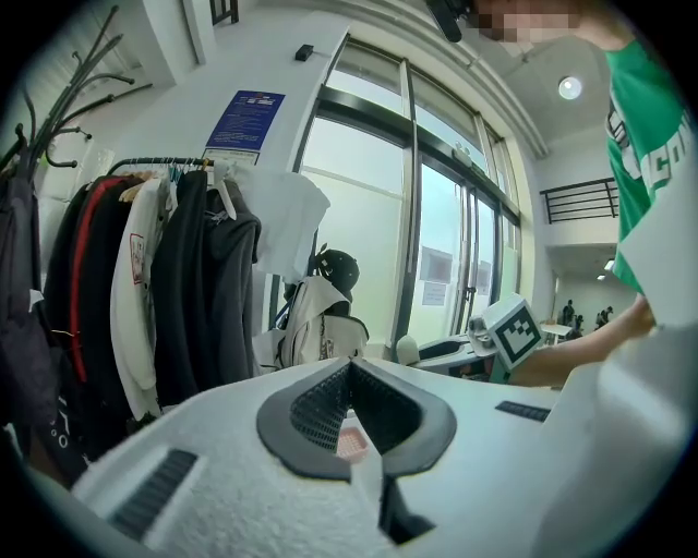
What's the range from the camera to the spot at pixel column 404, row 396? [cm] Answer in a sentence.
The camera is separated from the spot at pixel column 404, row 396 by 6.0 cm.

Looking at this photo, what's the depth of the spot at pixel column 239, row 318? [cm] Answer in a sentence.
From the viewpoint of this photo, the spot at pixel column 239, row 318 is 40.2 cm away.

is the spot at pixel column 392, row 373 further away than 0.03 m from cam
yes

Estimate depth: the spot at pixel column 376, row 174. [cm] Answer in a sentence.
From where the picture was taken, the spot at pixel column 376, row 174 is about 124.1 cm away.

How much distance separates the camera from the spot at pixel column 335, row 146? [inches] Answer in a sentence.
The depth of the spot at pixel column 335, row 146 is 44.1 in.

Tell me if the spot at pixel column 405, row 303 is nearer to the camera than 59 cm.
no

